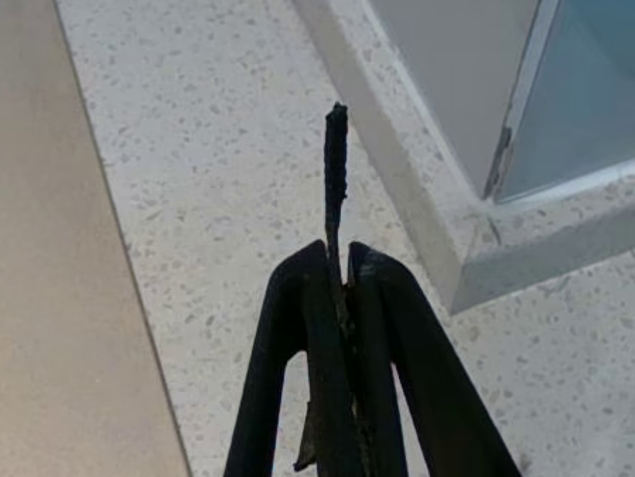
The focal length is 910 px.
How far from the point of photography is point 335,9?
39.8 centimetres

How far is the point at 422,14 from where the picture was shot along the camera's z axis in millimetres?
341

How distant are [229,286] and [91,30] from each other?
6.43 inches

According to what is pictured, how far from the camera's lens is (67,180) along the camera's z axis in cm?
39.3

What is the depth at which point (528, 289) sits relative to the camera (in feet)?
1.210

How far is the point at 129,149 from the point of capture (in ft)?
1.338

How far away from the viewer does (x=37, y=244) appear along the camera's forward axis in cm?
37.3

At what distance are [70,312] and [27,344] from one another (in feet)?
0.068

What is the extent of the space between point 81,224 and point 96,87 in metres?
0.081

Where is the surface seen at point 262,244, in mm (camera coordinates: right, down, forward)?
(-23, 2, 379)

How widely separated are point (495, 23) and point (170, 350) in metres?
0.169

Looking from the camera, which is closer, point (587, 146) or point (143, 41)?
point (587, 146)

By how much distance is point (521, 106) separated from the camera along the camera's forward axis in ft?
0.961

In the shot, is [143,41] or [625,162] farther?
[143,41]

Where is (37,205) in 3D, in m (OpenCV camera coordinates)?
(-0.119, -0.014, 0.383)

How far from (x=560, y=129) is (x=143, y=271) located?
0.561ft

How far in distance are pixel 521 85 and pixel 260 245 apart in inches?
5.31

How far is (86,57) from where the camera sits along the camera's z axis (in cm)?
43.9

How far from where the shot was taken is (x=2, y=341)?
1.142 ft

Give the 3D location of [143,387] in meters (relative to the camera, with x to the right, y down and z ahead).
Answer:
(-0.066, 0.056, 0.340)
